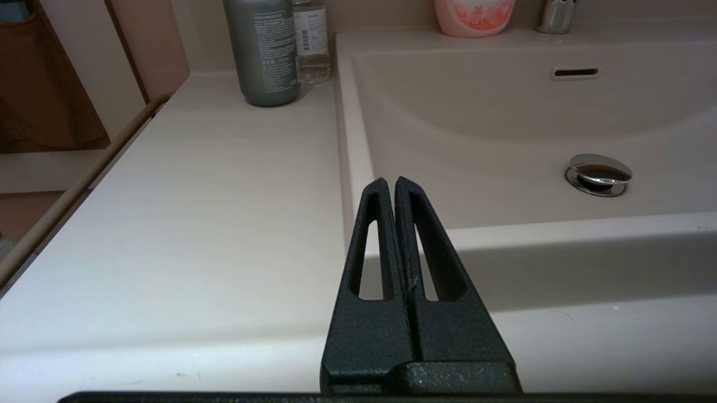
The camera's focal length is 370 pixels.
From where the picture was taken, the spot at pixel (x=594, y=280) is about 20.8cm away.
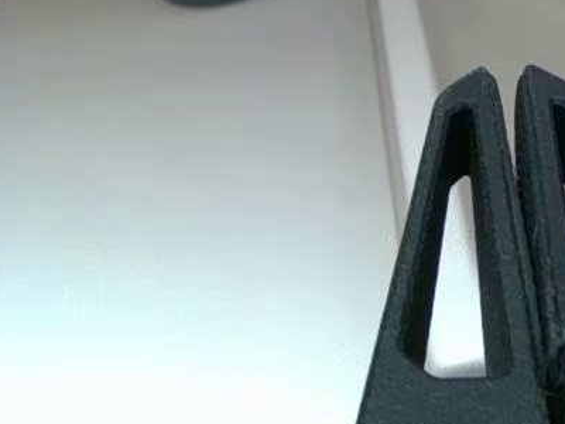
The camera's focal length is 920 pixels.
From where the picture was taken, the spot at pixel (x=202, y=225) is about 36.4cm away.
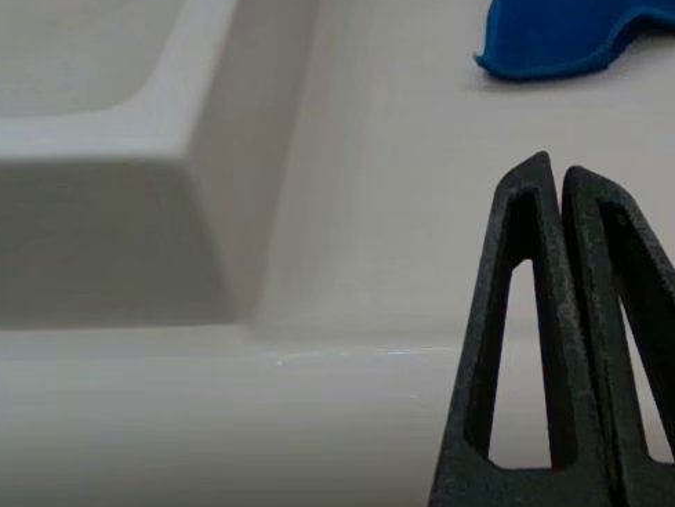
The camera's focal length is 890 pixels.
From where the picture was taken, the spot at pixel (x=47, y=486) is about 22.5cm away.
